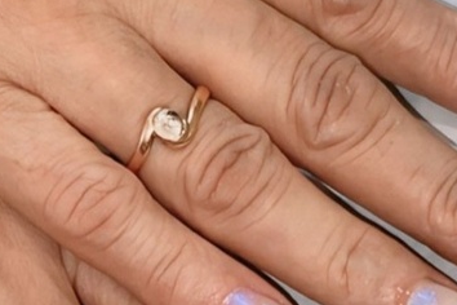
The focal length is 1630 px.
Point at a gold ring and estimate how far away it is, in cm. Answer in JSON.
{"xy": [169, 127], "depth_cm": 24.4}
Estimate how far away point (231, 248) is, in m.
0.25
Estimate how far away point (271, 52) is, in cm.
25.1
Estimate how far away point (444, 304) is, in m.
0.24
